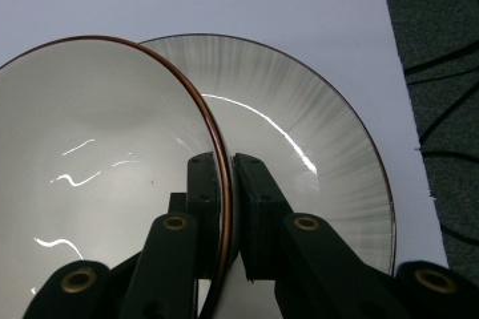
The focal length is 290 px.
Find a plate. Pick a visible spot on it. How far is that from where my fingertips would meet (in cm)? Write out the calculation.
Where the fingertips would meet: pixel (220, 176), depth ≈ 11.2 cm
Plate: pixel (289, 122), depth ≈ 15.0 cm
Ahead = object depth - fingertip depth = 15.0 - 11.2 = 3.8 cm
Right of the fingertips ≈ 3.9 cm
Down from the fingertips ≈ -2.5 cm
Straight-line distance = √(ahead² + right² + down²) = √(3.8² + 3.9² + (-2.5)²) = 6.0 cm
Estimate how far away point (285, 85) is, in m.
0.148
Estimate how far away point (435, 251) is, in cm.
12.2
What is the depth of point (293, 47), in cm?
17.4
